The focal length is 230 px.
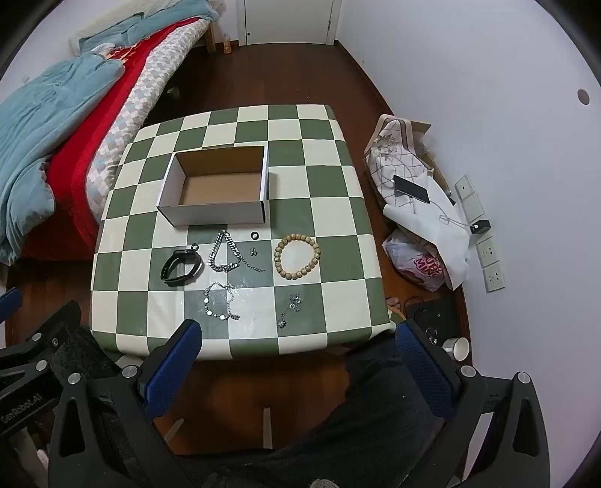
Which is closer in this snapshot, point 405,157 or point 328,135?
point 328,135

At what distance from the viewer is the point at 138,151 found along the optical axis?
1.464ft

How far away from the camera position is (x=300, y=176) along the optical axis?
44.1cm

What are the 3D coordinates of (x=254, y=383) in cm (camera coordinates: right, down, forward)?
(-15.2, 43.7, 69.5)

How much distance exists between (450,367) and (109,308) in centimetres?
49.3

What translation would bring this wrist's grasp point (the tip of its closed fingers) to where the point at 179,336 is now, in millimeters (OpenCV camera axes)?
(-54, 0, -42)

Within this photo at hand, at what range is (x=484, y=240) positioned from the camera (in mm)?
637

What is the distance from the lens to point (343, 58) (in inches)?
59.19

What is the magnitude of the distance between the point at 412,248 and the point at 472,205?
304 mm

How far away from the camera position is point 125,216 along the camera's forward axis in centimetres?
38.6

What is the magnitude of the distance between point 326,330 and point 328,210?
213 millimetres

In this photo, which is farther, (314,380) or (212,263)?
(314,380)

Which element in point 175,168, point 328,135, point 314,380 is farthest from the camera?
point 314,380

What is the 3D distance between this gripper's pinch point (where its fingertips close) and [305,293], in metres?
0.24

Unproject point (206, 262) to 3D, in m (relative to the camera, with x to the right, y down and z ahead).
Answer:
(-0.158, 0.012, 0.371)

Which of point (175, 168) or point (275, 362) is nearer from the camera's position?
point (175, 168)

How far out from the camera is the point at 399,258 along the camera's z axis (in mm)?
793

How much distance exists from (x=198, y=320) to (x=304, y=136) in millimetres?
437

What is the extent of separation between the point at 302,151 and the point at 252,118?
0.568 ft

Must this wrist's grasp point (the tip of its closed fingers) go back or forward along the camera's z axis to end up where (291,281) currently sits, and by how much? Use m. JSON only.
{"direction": "forward", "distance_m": 0.242}

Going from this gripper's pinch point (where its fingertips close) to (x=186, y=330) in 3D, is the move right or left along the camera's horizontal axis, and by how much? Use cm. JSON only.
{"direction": "left", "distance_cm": 5.2}

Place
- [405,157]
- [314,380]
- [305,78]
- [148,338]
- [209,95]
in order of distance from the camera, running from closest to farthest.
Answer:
1. [148,338]
2. [314,380]
3. [405,157]
4. [209,95]
5. [305,78]

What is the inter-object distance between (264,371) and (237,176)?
61.9cm

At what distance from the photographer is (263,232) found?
0.40m

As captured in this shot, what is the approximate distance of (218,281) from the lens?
362 millimetres

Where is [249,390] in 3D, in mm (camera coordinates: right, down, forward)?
(-171, 466, 683)

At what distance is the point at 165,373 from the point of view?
6.8 centimetres
